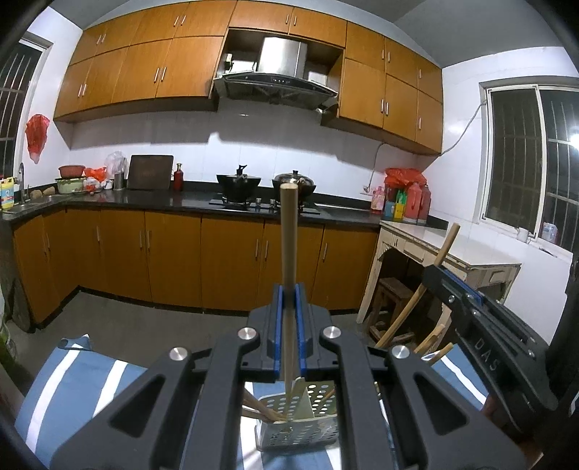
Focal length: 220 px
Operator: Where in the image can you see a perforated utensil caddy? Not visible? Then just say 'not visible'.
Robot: <318, 404>
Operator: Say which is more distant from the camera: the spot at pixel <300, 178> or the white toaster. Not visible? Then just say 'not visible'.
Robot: not visible
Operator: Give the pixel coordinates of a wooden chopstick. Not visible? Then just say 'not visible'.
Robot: <288, 253>
